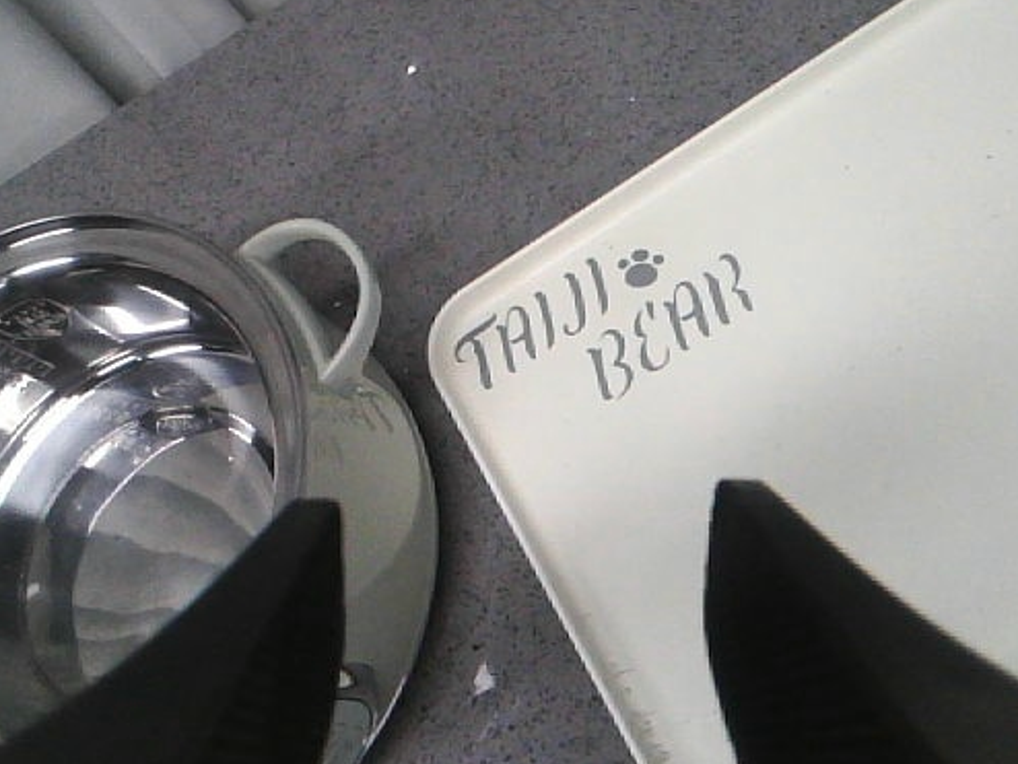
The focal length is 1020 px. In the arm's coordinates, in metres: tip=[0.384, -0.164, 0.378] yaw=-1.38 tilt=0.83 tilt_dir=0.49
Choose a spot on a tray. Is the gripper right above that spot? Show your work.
Tray: pixel (897, 297)
Where the gripper would land: (750, 680)
Offset right in the picture ~ 0.074 m
Offset up in the picture ~ 0.149 m
Picture right, in the arm's axes = (cos(yaw), sin(yaw)) = (cos(-1.38), sin(-1.38)) = (0.190, -0.982)
Picture up, in the arm's axes = (-sin(yaw), cos(yaw)) = (0.982, 0.190)
Move = offset right * picture right + offset up * picture up = 0.074 * (0.190, -0.982) + 0.149 * (0.982, 0.190) = (0.160, -0.044) m
Target = tip + move = (0.384, -0.164) + (0.160, -0.044) = (0.544, -0.208) m
Distance to move = sqrt(0.160**2 + (-0.044)**2) = 0.166 m
Lined up (within 0.02 m)? 0.166 >= 0.02, so no
